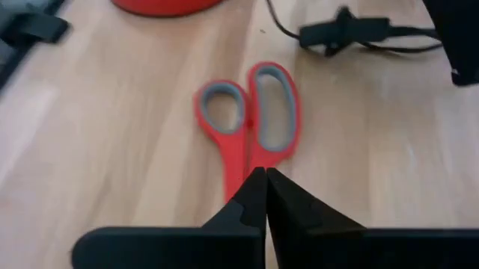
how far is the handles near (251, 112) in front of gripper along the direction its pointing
0.075 m ahead.
